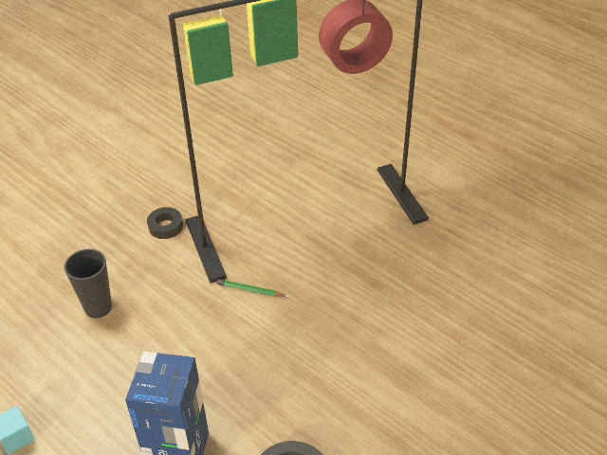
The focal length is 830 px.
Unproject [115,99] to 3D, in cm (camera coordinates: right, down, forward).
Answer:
(-40.7, -27.8, 180.5)

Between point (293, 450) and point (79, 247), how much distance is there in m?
0.57

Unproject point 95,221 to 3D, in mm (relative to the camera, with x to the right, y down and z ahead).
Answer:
(-385, -11, 1542)

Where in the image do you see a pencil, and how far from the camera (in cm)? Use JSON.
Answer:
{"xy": [249, 288], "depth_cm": 141.0}

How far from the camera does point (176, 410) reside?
1.05 metres

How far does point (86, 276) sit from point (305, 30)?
0.90 meters

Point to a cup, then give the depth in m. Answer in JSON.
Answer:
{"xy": [93, 286], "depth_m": 1.317}

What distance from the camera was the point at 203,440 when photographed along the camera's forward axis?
1193 millimetres

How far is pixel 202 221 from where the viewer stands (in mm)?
1430

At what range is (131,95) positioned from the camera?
181.4 cm

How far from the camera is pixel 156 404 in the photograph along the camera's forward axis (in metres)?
1.04

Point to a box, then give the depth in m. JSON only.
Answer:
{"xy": [167, 406], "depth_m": 1.042}

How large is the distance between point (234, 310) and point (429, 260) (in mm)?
351

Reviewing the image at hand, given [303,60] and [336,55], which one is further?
[303,60]

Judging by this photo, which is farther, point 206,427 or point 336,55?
point 336,55

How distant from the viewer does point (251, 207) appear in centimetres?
156.2

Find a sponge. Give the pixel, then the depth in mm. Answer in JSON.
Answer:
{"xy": [208, 49], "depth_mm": 1178}

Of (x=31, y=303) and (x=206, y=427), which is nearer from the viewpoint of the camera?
(x=206, y=427)

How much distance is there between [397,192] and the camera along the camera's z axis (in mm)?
1565

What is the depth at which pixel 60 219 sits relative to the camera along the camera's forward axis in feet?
5.08

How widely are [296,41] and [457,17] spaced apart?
0.88 metres
